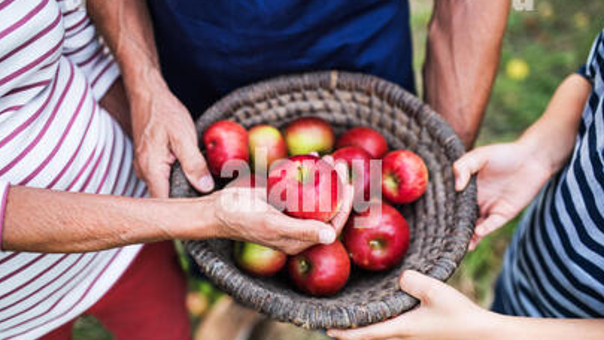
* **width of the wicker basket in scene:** 353 mm
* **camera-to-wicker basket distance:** 759 mm
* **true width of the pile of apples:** 259 mm
